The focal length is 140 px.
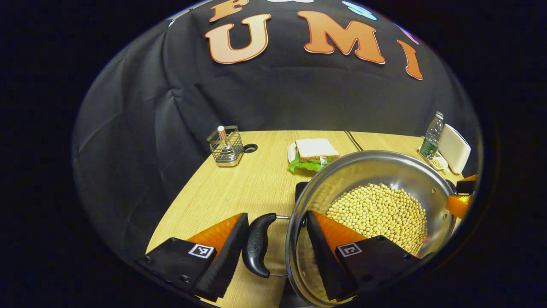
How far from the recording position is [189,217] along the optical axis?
21.6 centimetres

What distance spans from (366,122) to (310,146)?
353mm

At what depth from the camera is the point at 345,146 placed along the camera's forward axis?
1.371 feet

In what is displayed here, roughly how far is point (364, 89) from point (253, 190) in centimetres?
56.7

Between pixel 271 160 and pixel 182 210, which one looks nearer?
pixel 182 210

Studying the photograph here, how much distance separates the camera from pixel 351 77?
1.205 ft

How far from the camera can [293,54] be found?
35.1 centimetres

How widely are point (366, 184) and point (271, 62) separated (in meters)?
0.517

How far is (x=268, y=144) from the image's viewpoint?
0.455 metres

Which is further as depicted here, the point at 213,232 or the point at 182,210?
the point at 182,210

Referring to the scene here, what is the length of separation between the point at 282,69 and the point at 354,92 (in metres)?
0.296

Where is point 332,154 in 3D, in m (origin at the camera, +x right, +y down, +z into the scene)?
(0.151, -0.001, 0.322)

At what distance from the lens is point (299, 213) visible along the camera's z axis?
0.406ft

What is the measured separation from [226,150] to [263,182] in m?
0.136

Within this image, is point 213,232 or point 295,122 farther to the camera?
point 295,122

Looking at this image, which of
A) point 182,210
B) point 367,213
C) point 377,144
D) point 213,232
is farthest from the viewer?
point 377,144

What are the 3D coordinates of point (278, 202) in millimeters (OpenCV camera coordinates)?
(10, 109, 256)

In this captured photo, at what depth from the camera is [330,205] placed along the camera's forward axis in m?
0.181

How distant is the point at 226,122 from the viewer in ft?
2.069

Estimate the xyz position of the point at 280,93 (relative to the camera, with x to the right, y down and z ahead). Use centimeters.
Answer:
(3.0, -27.2, 48.0)

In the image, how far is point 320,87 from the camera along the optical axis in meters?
0.426

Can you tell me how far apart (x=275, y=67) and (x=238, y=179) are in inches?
17.81

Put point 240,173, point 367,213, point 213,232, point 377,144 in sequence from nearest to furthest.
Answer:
point 213,232 → point 367,213 → point 240,173 → point 377,144
